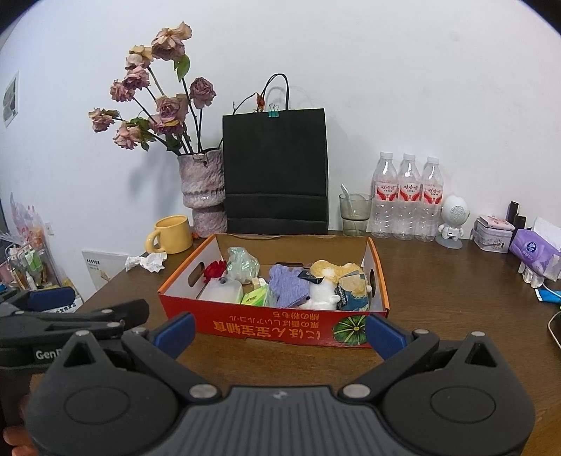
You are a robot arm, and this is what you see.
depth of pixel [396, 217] Estimated at 63.0 cm.
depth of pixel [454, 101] Estimated at 48.8 cm.
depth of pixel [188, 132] Estimated at 70.4 cm.
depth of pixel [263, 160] Estimated at 59.3 cm.
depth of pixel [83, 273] Estimated at 120.8 cm.
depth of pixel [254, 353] Estimated at 34.6 cm.
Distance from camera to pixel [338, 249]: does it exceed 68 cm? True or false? false
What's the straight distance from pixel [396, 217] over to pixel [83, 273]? Approximately 158.7 cm.
